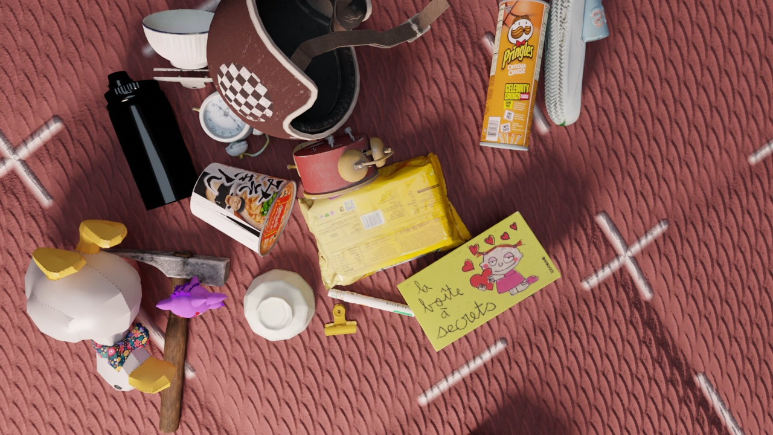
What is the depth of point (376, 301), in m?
0.901
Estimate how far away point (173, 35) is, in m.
0.779
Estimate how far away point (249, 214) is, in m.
0.776
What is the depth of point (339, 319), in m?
0.889
